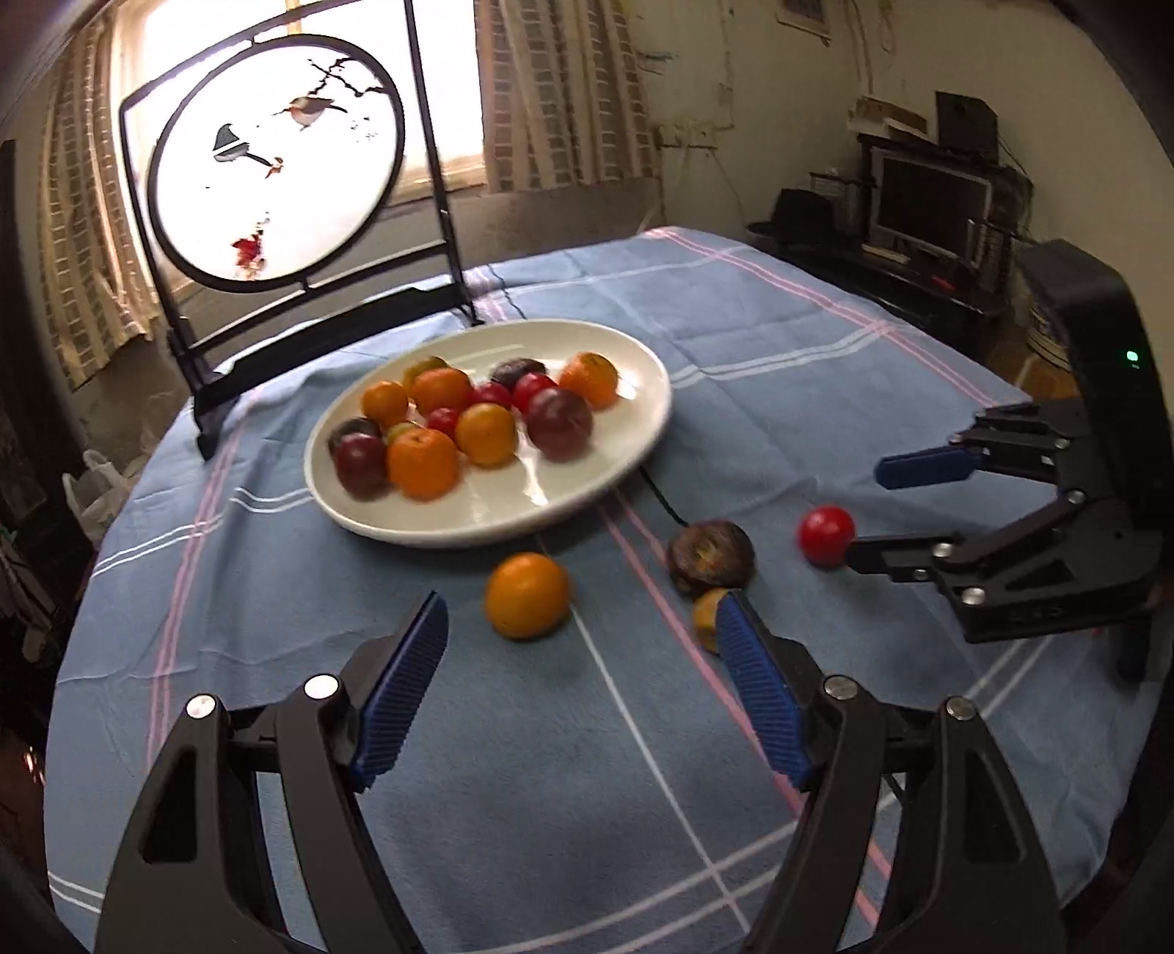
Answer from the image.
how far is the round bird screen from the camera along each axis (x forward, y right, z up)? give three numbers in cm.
(29.7, -31.2, 32.0)
